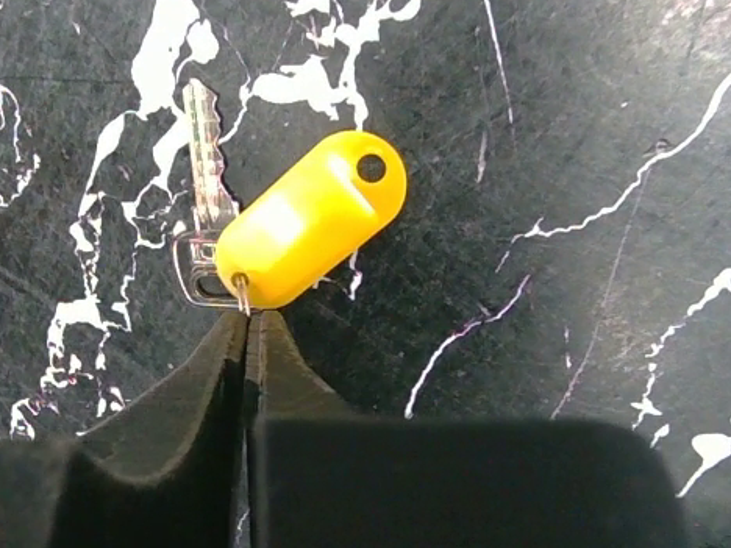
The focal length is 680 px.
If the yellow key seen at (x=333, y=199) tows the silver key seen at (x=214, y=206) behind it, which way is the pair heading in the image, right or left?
right
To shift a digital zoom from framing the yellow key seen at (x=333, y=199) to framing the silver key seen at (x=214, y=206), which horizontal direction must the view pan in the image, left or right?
left
